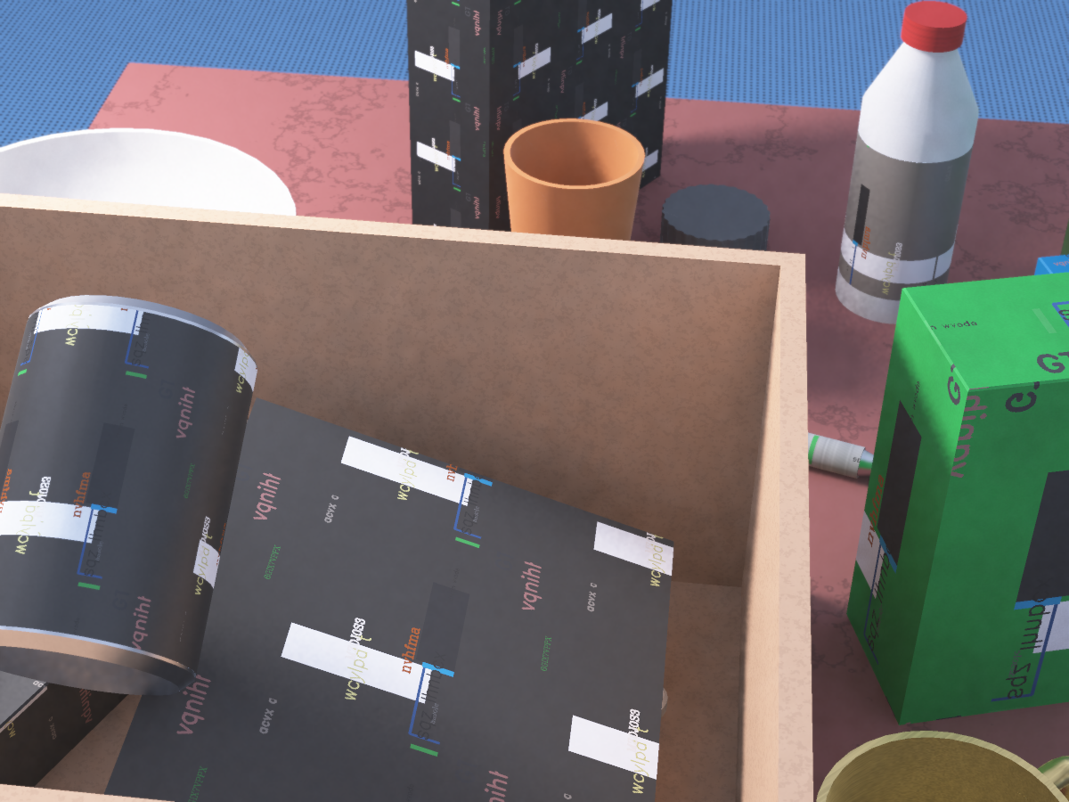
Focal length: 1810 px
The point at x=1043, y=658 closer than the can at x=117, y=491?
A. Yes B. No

B.

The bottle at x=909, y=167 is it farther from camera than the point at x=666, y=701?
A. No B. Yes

B.

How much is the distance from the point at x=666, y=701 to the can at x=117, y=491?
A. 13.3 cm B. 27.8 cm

B.

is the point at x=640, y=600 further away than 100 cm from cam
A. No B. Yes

A.

